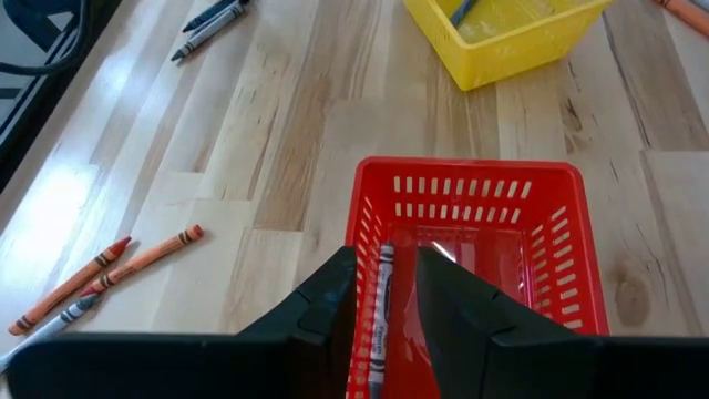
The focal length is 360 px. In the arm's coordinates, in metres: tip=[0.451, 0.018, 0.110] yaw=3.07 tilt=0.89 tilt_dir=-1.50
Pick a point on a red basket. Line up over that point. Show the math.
Red basket: pixel (554, 277)
Going straight down, the gripper lands at: (407, 334)
Gap right in the picture ≈ 0.078 m
Gap up in the picture ≈ 0.021 m
Picture right, in the arm's axes = (cos(yaw), sin(yaw)) = (cos(3.07), sin(3.07)) = (-0.997, 0.072)
Picture up, in the arm's axes = (-sin(yaw), cos(yaw)) = (-0.072, -0.997)
Move = gap right × picture right + gap up × picture up = 0.078 × (-0.997, 0.072) + 0.021 × (-0.072, -0.997) = (-0.079, -0.015) m
New position = tip + move = (0.451, 0.018) + (-0.079, -0.015) = (0.372, 0.003) m
Length of the move = √((-0.079)² + (-0.015)²) = 0.080 m
Lined up already (within 0.02 m)? 0.080 ≥ 0.02, so no
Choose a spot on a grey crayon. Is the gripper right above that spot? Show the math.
Grey crayon: pixel (380, 316)
Going straight down, the gripper lands at: (407, 334)
Gap right in the picture ≈ -0.015 m
Gap up in the picture ≈ 0.009 m
Picture right, in the arm's axes = (cos(yaw), sin(yaw)) = (cos(3.07), sin(3.07)) = (-0.997, 0.072)
Picture up, in the arm's axes = (-sin(yaw), cos(yaw)) = (-0.072, -0.997)
Move = gap right × picture right + gap up × picture up = -0.015 × (-0.997, 0.072) + 0.009 × (-0.072, -0.997) = (0.014, -0.010) m
New position = tip + move = (0.451, 0.018) + (0.014, -0.010) = (0.465, 0.008) m
Length of the move = √(0.014² + (-0.010)²) = 0.017 m
Lined up (within 0.02 m)? 0.017 < 0.02, so yes
